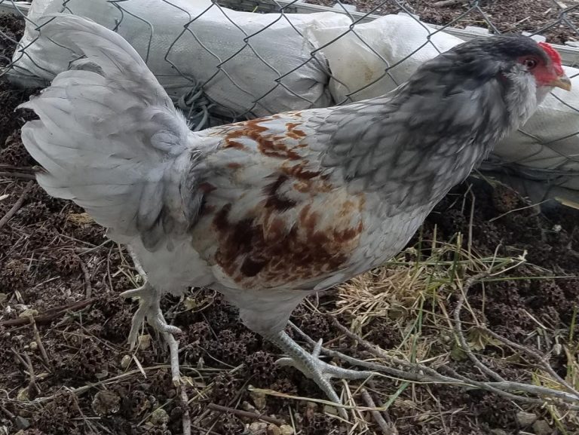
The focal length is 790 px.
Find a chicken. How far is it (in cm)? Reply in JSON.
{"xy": [270, 173], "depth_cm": 66.0}
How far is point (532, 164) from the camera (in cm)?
93.3
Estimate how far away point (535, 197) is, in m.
0.960
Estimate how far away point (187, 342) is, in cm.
82.6
